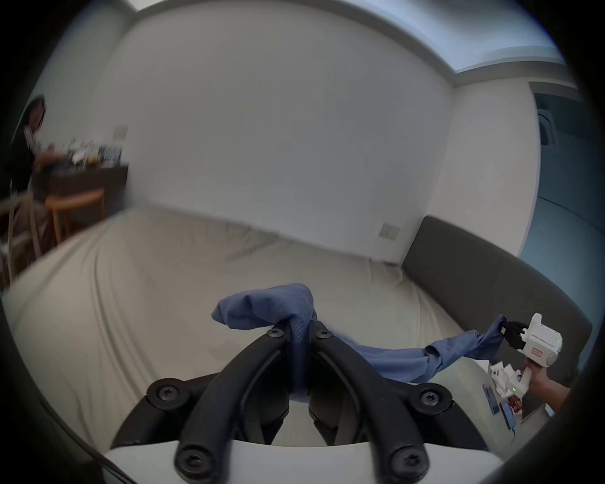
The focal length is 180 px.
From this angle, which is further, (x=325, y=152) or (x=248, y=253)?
(x=325, y=152)

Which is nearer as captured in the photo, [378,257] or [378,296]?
[378,296]

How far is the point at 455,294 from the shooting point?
0.775 metres

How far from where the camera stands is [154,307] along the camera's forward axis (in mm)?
332

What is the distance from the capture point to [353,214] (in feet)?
3.833

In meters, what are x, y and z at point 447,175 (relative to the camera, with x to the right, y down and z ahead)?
(1.117, -0.525, 1.023)

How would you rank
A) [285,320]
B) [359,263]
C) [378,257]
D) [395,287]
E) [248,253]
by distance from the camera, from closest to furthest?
[285,320] < [248,253] < [395,287] < [359,263] < [378,257]

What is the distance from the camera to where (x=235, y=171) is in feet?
3.152

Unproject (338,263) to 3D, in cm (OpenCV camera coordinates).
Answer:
(20.5, 11.9, 100.9)

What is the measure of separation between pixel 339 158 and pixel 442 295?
3.517 feet

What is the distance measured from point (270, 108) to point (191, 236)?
82.6 cm

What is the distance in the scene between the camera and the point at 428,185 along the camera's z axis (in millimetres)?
1158

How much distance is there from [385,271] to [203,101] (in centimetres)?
162.7

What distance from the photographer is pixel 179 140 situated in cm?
81.8

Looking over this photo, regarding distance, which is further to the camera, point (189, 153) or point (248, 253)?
point (189, 153)

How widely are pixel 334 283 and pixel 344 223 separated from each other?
526mm

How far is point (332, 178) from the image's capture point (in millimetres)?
1058

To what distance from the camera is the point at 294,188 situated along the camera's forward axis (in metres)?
1.053

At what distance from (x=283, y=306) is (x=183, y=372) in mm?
322

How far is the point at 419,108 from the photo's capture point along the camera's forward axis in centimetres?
91.3

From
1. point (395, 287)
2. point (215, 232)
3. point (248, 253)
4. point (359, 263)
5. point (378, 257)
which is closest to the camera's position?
point (248, 253)

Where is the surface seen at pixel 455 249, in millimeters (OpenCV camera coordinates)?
(943, 37, 846)

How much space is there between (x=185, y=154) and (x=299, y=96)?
2.548 feet
